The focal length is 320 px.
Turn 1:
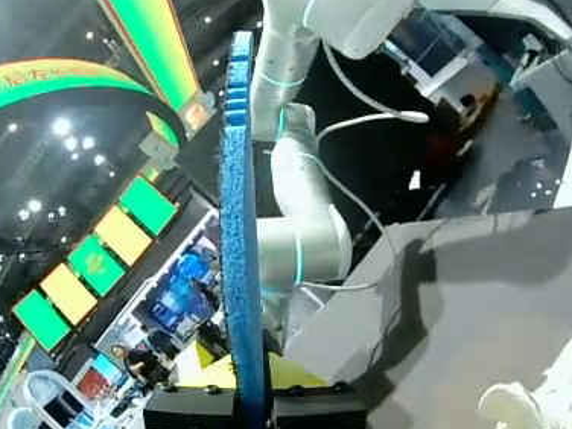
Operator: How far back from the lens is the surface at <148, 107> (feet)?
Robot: From the lens, the surface at <148, 107> is about 17.5 feet away.
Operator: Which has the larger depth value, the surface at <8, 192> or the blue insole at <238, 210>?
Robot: Of the surface at <8, 192> and the blue insole at <238, 210>, the one sitting further away is the surface at <8, 192>.
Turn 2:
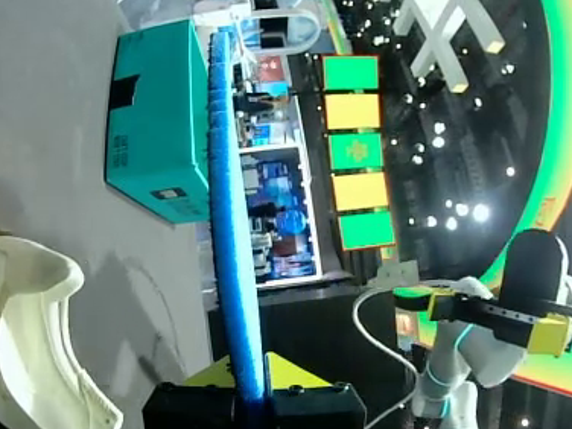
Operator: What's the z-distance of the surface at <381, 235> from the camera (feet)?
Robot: The camera sees the surface at <381, 235> at a depth of 24.1 feet.
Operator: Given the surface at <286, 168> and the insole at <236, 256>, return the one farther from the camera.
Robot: Of the surface at <286, 168> and the insole at <236, 256>, the one sitting further away is the surface at <286, 168>.
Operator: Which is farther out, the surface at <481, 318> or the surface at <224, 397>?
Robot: Comparing the surface at <481, 318> with the surface at <224, 397>, the object at greater depth is the surface at <481, 318>.
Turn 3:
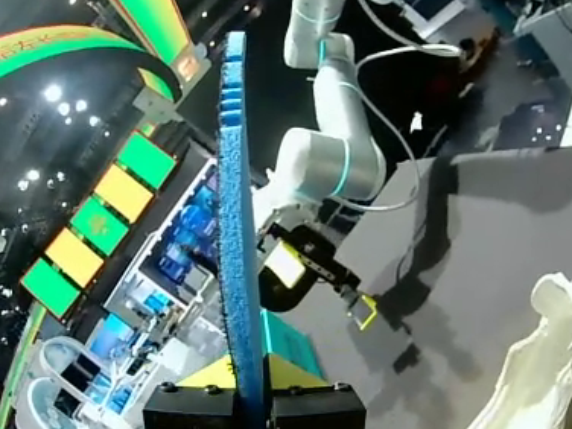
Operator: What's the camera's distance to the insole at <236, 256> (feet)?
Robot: The distance between the lens and the insole at <236, 256> is 0.3 feet.
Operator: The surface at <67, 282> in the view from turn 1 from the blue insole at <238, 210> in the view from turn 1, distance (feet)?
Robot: In the real scene, the surface at <67, 282> in the view from turn 1 and the blue insole at <238, 210> in the view from turn 1 are separated by 26.2 feet, point to point.
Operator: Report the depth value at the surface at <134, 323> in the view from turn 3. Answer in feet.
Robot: The distance between the lens and the surface at <134, 323> in the view from turn 3 is 20.0 feet.
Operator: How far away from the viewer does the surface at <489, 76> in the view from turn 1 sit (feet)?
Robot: The distance between the camera and the surface at <489, 76> in the view from turn 1 comes out to 10.8 feet.
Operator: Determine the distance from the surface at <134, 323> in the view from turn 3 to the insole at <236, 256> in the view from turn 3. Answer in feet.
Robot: The surface at <134, 323> in the view from turn 3 and the insole at <236, 256> in the view from turn 3 are 23.6 feet apart.
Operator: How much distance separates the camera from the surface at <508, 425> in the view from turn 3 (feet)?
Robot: The image puts the surface at <508, 425> in the view from turn 3 at a depth of 0.6 feet.
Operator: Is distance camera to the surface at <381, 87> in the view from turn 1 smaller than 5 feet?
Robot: No.
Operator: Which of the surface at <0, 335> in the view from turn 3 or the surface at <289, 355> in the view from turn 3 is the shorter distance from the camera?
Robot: Between the surface at <0, 335> in the view from turn 3 and the surface at <289, 355> in the view from turn 3, the one more in the foreground is the surface at <289, 355> in the view from turn 3.
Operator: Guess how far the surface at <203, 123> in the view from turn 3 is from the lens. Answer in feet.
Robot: The camera sees the surface at <203, 123> in the view from turn 3 at a depth of 7.4 feet.
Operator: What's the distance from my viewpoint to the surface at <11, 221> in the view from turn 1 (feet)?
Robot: From where the picture was taken, the surface at <11, 221> in the view from turn 1 is about 14.6 feet away.
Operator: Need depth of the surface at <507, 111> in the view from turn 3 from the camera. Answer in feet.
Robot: The estimated depth of the surface at <507, 111> in the view from turn 3 from the camera is 6.4 feet.
